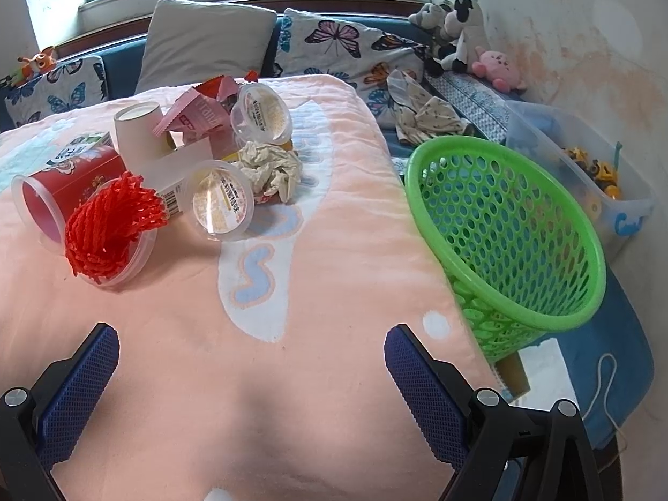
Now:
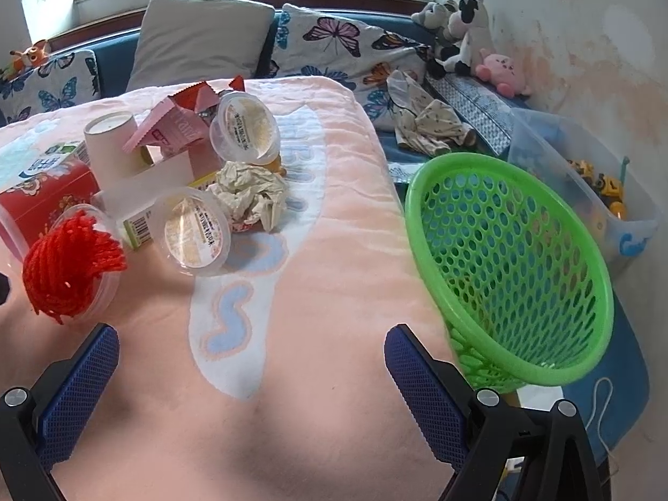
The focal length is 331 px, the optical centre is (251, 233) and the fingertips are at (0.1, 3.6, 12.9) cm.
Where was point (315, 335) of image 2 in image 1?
[330, 285]
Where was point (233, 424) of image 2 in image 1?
[261, 362]
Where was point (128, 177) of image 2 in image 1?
[155, 159]
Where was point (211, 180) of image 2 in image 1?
[233, 159]
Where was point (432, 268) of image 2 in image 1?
[431, 228]
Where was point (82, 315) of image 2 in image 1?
[117, 277]
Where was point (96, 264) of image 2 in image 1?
[137, 223]
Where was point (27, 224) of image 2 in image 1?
[63, 199]
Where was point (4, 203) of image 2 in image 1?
[42, 180]
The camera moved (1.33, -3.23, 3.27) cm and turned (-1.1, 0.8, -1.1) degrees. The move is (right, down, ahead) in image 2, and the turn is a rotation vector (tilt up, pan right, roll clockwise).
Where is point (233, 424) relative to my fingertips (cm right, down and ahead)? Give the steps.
Match in image 1: (261, 362)
Lens distortion: too large to triangulate
Estimated depth ≈ 16.8 cm
Right of the camera ≈ -1.1 cm
Down from the camera ≈ 11.0 cm
From the fingertips = (right, down, depth) - fingertips = (-1.1, 11.0, 16.8) - (0.1, 3.6, 12.9) = (-1.2, 7.4, 3.9) cm
Is that point where the fingertips would close? no
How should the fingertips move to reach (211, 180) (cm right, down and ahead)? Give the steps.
Match in image 1: (233, 159)
Lens distortion: small
With the camera's turn undone = (233, 159) rotated by (1.1, -0.8, 1.1) degrees = (230, 152)
Disparity in y = 152 - 180 = -28 px
Pixels from centre = 152 - 233 = -81 px
Depth = (focal length * move down - pixels from centre * move ahead) / disparity = (331 * (-3.23) - (-81) * 3.27) / (-28) = (-1069.13 - (-264.87)) / (-28) = -804.26 / (-28) = 28.7 cm
Right of the camera = (x - centre x) * depth / focal length = (211 - 251) * 28.7 / 331 = -3.5 cm
Down from the camera = (y - centre y) * depth / focal length = (180 - 233) * 28.7 / 331 = -4.6 cm
From the fingertips = (right, down, depth) - fingertips = (-3.5, -4.6, 28.7) - (0.1, 3.6, 12.9) = (-3.6, -8.2, 15.8) cm
Is that point where the fingertips would close? no
